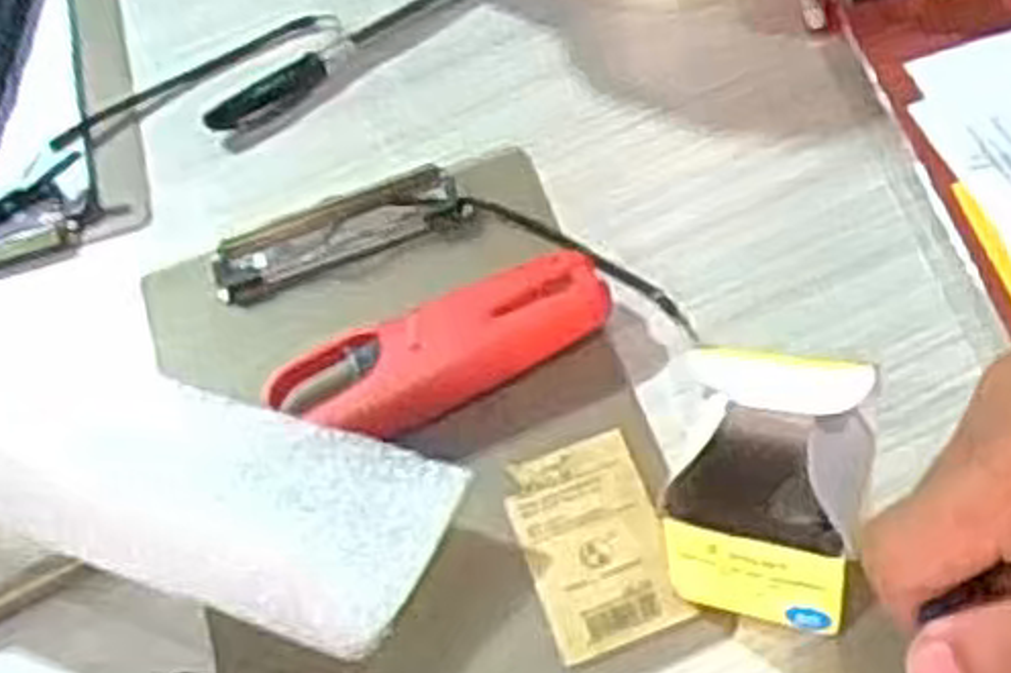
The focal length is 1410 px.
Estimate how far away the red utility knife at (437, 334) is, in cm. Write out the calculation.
Edges: (269, 408), (600, 275)
Real size parallel to the image plane ≈ 12.5 cm
Apparent size = √((600 - 269)² + (408 - 275)²) = 357 px
Depth = focal length · real size / apparent size = 1410 · 12.5 / 357 = 49.4 cm
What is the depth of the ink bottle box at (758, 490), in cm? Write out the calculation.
Edges: (771, 351), (771, 625)
Real size parallel to the image plane ≈ 7.9 cm
Apparent size = 625 - 351 = 274 px
Depth = focal length · real size / apparent size = 1410 · 7.9 / 274 = 40.7 cm
